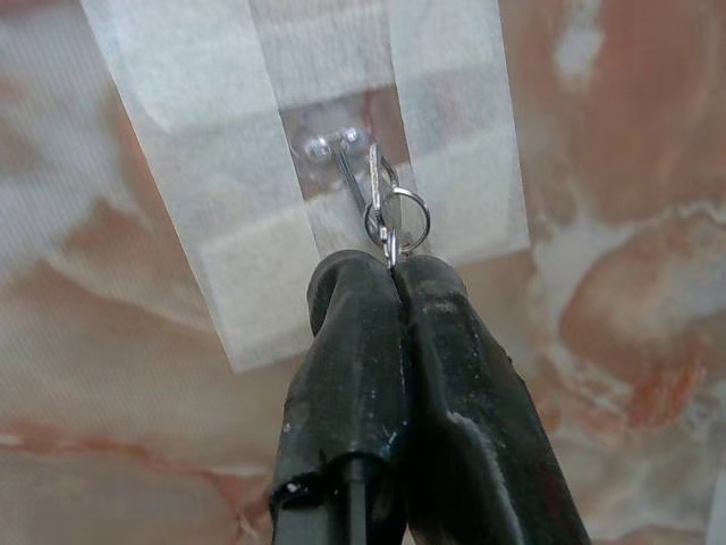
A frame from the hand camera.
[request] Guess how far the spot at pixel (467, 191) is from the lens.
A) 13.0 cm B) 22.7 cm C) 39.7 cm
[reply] A)
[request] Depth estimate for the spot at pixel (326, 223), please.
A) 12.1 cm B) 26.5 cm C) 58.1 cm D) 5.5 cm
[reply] A)
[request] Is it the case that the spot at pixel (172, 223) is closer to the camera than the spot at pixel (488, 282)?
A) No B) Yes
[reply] B)
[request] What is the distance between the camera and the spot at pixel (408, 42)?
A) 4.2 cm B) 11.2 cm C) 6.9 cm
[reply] B)
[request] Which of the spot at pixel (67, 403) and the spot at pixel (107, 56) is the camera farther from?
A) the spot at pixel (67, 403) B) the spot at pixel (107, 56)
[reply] A)
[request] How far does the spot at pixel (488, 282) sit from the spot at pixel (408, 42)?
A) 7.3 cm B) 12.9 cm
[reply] A)
